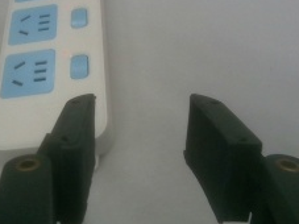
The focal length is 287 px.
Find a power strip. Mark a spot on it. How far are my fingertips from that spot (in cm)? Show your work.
Where the fingertips would meet: pixel (139, 114), depth ≈ 11.2 cm
Power strip: pixel (49, 49), depth ≈ 18.9 cm
Ahead = object depth - fingertip depth = 18.9 - 11.2 = 7.7 cm
Right of the fingertips ≈ -5.3 cm
Down from the fingertips ≈ -3.8 cm
Distance = √(ahead² + right² + down²) = √(7.7² + (-5.3)² + (-3.8)²) = 10.1 cm
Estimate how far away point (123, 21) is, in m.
0.234
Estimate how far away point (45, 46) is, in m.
0.191
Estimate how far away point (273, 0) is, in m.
0.226
